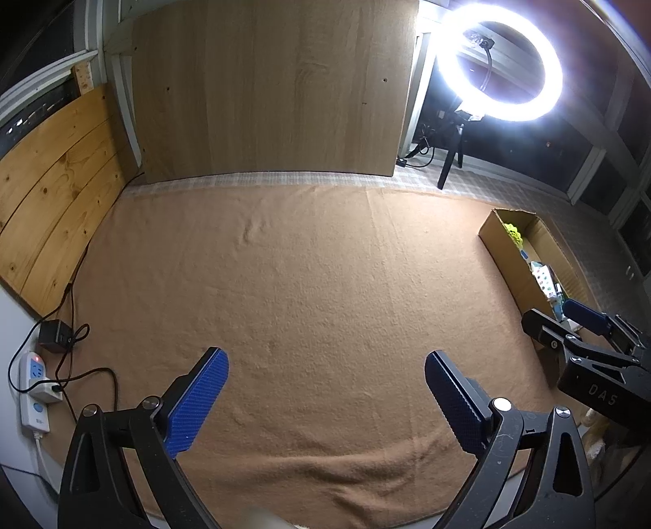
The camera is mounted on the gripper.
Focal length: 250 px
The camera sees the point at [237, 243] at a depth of 35.8 cm.
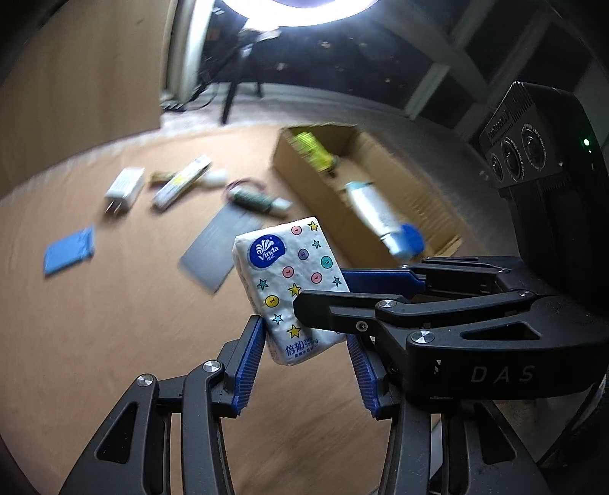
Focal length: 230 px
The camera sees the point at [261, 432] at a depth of 15.6 cm.
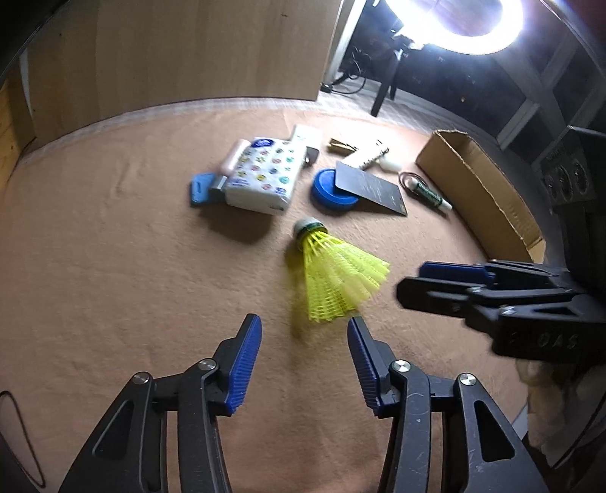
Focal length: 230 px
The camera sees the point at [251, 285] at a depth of 17.6 cm.
